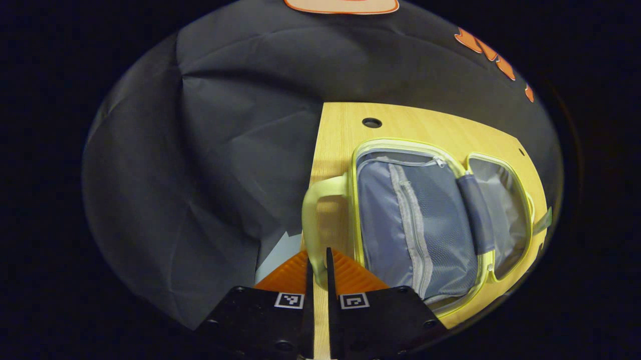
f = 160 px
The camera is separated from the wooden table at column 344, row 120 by 14 in.
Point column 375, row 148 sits 9 in from the camera.
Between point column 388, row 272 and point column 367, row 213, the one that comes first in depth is point column 388, row 272.
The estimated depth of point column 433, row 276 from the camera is 5 in.
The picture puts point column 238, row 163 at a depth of 22 in.
